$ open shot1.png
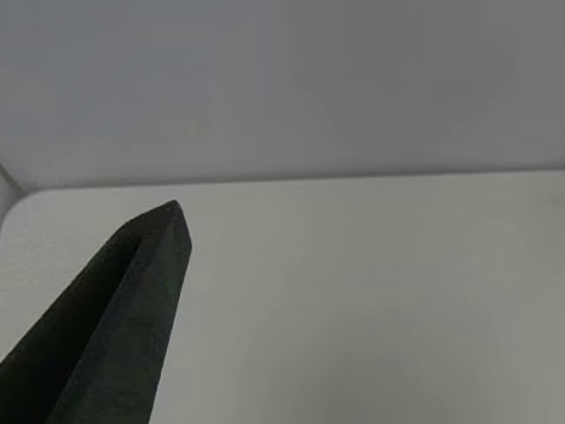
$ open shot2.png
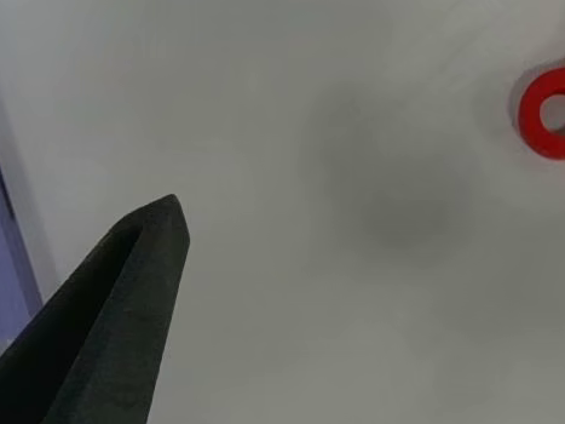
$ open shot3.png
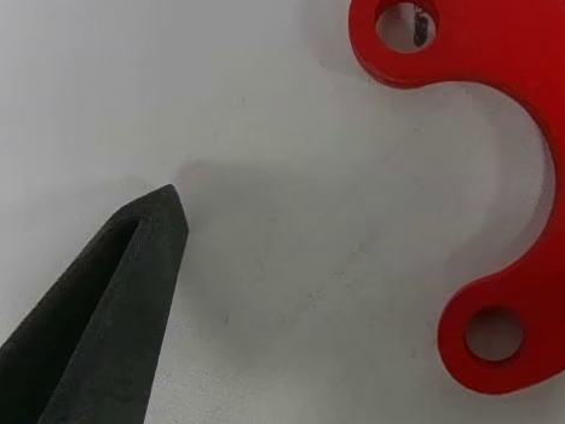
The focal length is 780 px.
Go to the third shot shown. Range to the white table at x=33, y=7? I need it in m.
Somewhere near 0.132 meters.
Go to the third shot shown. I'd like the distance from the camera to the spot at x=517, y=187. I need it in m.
0.122 meters, roughly.
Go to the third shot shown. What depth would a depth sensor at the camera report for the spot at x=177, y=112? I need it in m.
The depth is 0.130 meters.
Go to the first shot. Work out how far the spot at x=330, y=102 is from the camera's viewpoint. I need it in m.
It's about 0.505 meters away.
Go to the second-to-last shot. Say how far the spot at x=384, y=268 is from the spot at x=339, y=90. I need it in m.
My estimate is 0.038 meters.
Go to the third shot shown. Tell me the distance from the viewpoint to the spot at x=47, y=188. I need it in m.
It's roughly 0.133 meters from the lens.
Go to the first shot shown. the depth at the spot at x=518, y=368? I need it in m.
It's about 0.455 meters away.
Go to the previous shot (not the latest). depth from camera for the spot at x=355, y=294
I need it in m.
Maybe 0.164 meters.
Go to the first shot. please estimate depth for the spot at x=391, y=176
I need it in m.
It's roughly 0.556 meters from the lens.
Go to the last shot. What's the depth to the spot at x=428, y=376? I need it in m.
The depth is 0.125 meters.
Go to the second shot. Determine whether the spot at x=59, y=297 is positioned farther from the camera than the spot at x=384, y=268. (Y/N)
N
